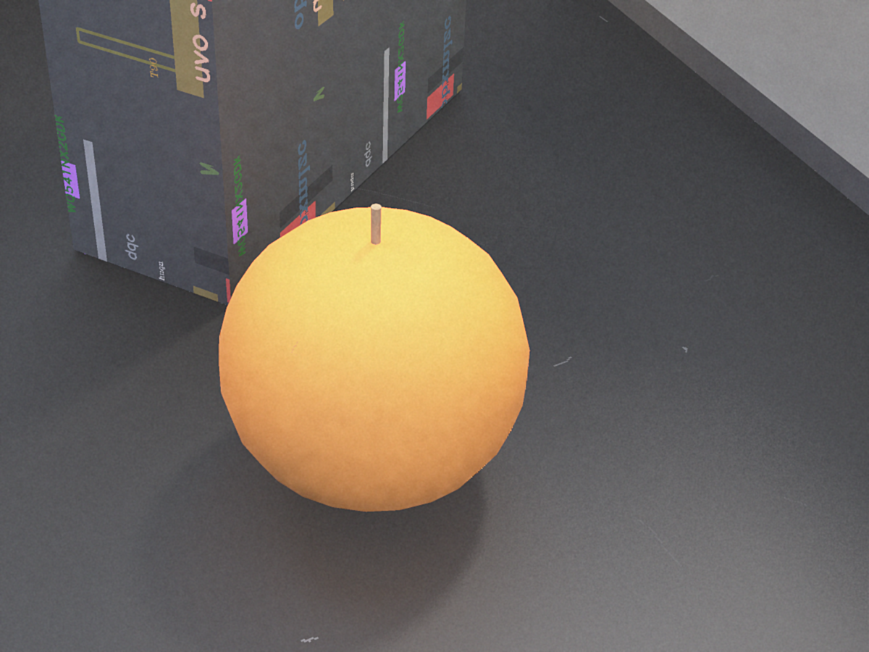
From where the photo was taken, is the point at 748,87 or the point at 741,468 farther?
the point at 748,87

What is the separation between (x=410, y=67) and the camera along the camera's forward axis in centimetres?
52.5

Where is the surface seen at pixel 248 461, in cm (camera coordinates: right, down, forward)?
(-5.1, 3.7, 40.7)

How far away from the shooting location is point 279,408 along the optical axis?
35.4 centimetres

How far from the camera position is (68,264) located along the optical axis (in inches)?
18.73

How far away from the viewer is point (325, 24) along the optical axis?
0.458 metres

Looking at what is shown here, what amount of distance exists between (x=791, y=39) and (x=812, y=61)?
19 mm

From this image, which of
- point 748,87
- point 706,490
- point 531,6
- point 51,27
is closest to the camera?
point 706,490

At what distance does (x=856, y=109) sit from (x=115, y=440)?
0.300 m

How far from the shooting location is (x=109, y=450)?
1.341ft

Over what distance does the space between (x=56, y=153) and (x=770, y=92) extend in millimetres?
262

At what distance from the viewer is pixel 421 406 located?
34.9cm

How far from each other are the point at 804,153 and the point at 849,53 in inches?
2.67

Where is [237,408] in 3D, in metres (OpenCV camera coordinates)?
(-0.049, 0.020, 0.367)

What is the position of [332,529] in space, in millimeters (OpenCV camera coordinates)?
(-27, 53, 388)

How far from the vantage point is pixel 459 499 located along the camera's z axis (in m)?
0.398

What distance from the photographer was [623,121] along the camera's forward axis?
0.559 metres

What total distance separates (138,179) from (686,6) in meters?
0.266

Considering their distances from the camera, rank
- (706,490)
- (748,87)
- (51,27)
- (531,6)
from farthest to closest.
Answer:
(531,6) > (748,87) > (51,27) > (706,490)

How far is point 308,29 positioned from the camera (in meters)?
0.449

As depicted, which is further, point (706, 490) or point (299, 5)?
point (299, 5)

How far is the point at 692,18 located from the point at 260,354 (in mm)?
314

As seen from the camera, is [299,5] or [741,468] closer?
[741,468]
